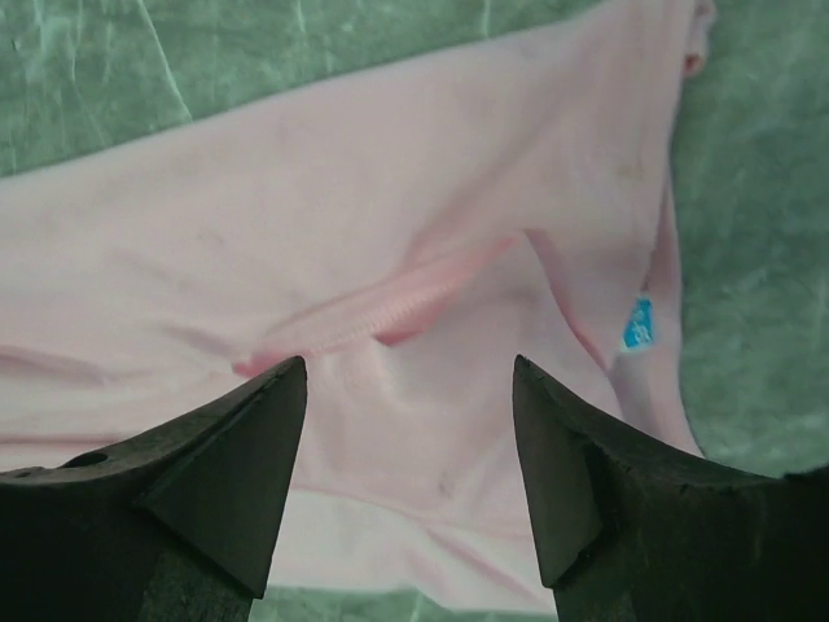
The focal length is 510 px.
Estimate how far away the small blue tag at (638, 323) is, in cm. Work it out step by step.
Physical size ≈ 2.3 cm
Endpoints: (638, 297), (638, 350)
Apparent size = 350 − 297 = 53 px
Distance from the camera = focal length × physical size / apparent size = 510 × 2.3 / 53 = 22.1 cm
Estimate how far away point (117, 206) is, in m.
0.237
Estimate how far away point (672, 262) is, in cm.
20.3
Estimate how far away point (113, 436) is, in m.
0.270
